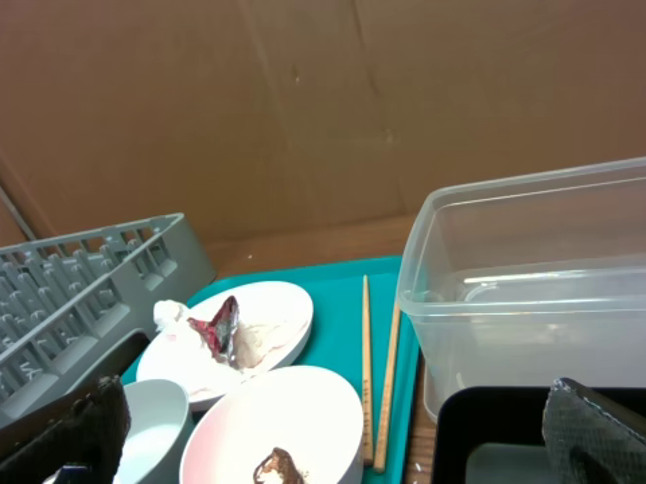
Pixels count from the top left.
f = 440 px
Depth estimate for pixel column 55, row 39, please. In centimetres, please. roughly 67.3 cm
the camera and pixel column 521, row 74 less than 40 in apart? yes
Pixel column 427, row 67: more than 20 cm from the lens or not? yes
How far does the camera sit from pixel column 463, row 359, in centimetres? roughly 28.1 cm
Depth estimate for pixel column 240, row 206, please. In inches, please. roughly 28.4 in
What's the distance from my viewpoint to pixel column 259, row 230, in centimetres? roughly 73.4 cm
